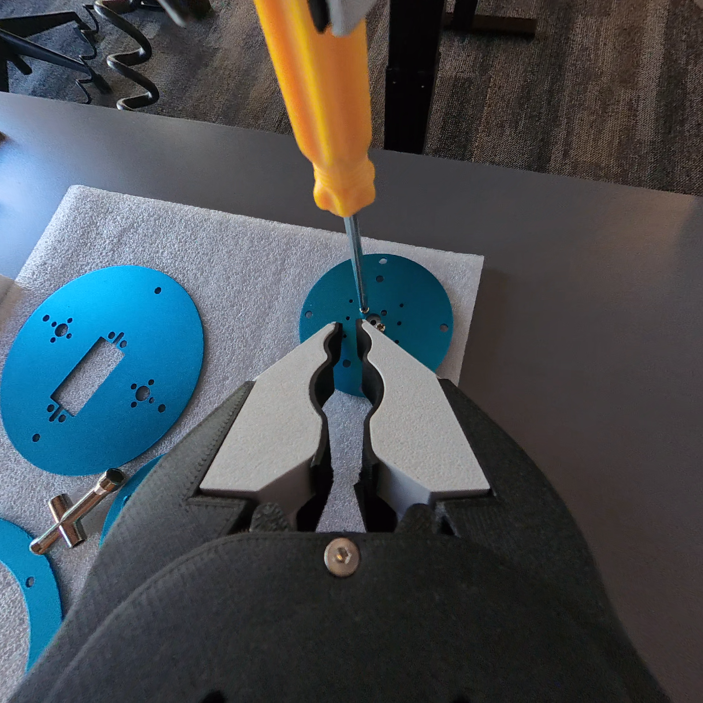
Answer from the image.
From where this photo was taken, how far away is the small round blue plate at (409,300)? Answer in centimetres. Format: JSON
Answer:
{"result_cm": 15.6}
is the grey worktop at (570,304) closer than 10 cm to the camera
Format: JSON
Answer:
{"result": false}
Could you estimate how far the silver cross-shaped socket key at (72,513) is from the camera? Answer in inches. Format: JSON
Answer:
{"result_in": 5.5}
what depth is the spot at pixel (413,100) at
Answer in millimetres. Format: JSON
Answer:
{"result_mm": 513}
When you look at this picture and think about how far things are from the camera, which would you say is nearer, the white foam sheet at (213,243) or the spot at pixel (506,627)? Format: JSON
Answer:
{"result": "spot at pixel (506,627)"}
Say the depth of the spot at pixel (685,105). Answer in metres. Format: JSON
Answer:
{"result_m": 1.013}
